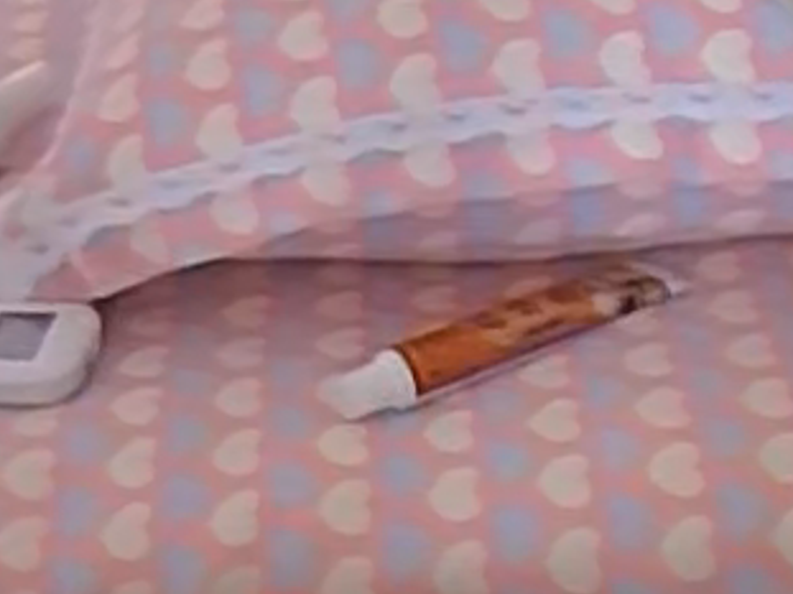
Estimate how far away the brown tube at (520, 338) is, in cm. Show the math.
Opposite edges: (330, 407), (653, 269)
Actual span ≈ 10.8 cm
Span in the image = √((653 - 330)² + (407 - 269)²) = 351 px
Focal length ≈ 1690 px
Depth = focal length × actual span / span in the image = 1690 × 10.8 / 351 = 52.0 cm
